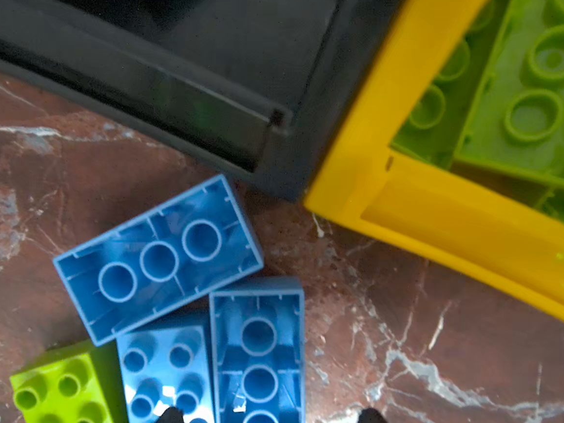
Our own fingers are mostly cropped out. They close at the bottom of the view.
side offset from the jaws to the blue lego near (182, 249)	3 cm left
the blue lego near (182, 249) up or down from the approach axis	up
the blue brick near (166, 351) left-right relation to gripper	left
